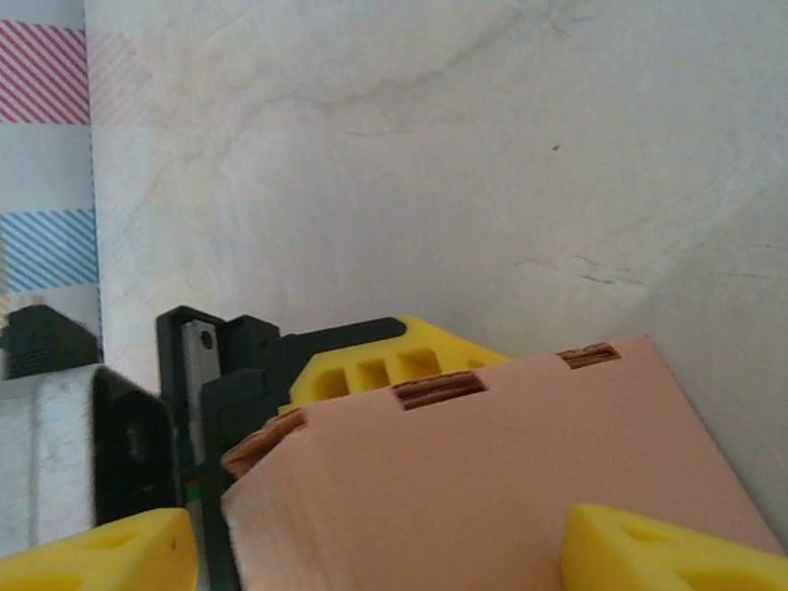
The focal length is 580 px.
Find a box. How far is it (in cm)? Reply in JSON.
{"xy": [395, 514], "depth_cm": 9.0}
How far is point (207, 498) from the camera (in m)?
0.151
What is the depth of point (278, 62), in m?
0.262
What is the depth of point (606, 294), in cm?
15.3
